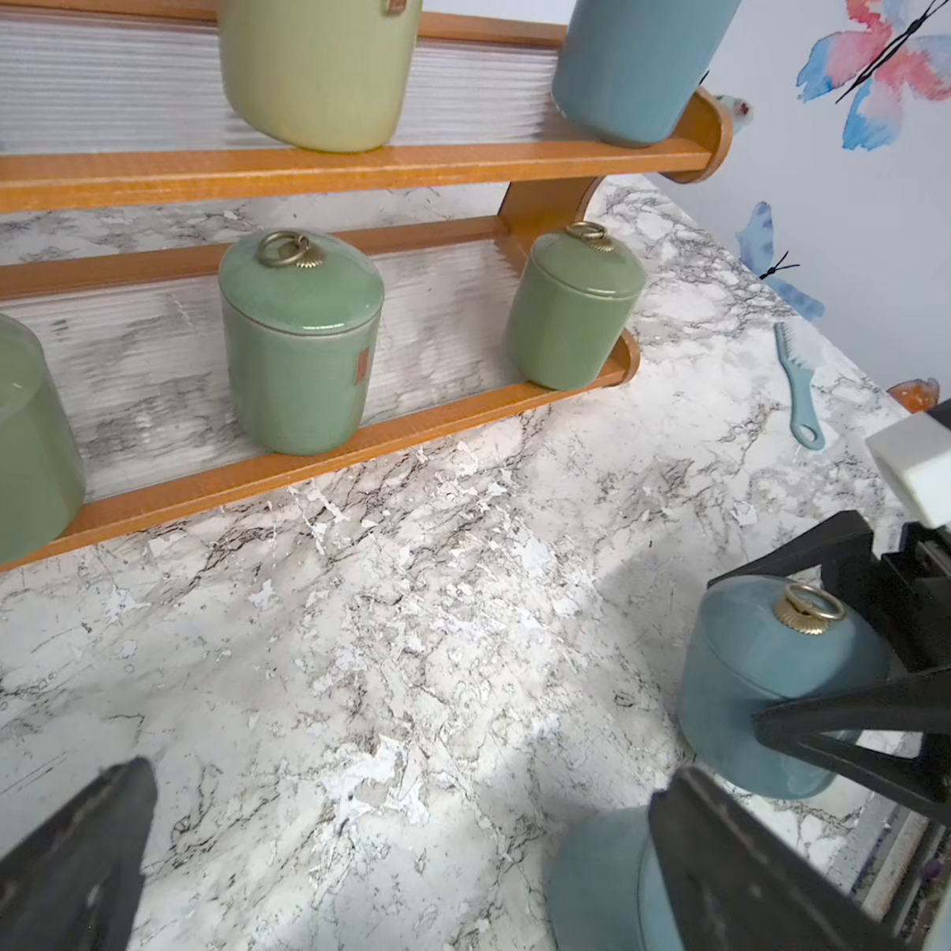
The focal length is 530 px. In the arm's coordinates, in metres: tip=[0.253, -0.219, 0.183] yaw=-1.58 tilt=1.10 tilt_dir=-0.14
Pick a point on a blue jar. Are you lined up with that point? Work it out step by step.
Blue jar: pixel (637, 51)
Going straight down, the gripper lands at: (303, 844)
Error right in the picture ~ 0.109 m
Error up in the picture ~ 0.293 m
Picture right, in the arm's axes = (cos(yaw), sin(yaw)) = (cos(-1.58), sin(-1.58)) = (-0.009, -1.000)
Picture up, in the arm's axes = (-sin(yaw), cos(yaw)) = (1.000, -0.009)
Move = error right * picture right + error up * picture up = 0.109 * (-0.009, -1.000) + 0.293 * (1.000, -0.009) = (0.292, -0.112) m
New position = tip + move = (0.253, -0.219) + (0.292, -0.112) = (0.545, -0.331) m
Distance to move = sqrt(0.292**2 + (-0.112)**2) = 0.313 m
Lined up (within 0.02 m)? 0.313 >= 0.02, so no
